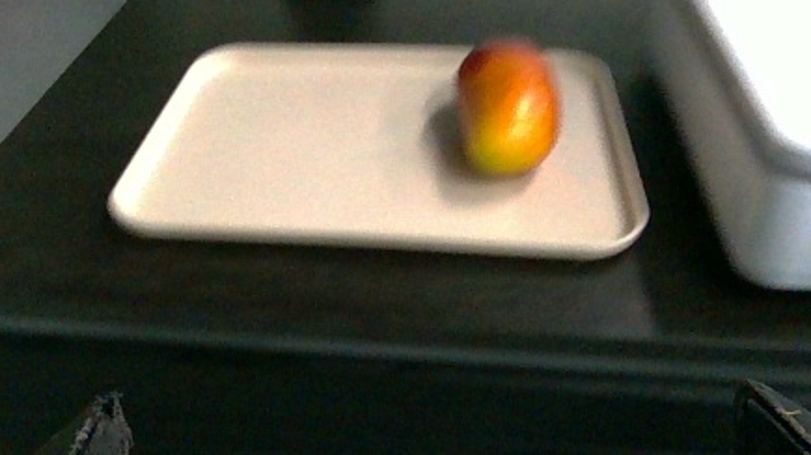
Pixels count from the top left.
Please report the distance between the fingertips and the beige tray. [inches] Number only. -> 15.0
